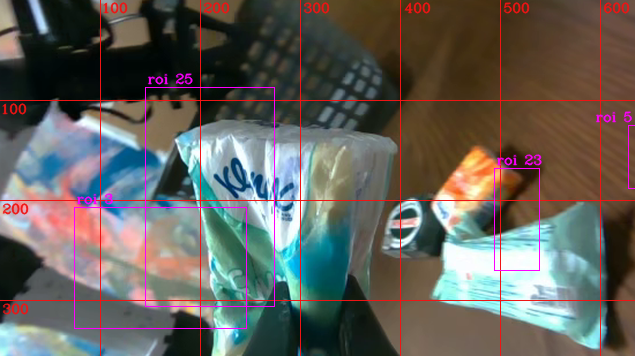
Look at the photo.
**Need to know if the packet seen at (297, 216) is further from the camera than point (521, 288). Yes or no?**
No.

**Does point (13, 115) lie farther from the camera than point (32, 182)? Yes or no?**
No.

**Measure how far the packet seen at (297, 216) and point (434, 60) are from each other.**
~53.5 centimeters.

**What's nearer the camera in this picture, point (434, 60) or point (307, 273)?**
Point (307, 273).

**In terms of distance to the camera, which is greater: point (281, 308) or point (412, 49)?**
Point (412, 49).

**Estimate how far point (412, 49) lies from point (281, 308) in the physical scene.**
~64.3 centimeters.

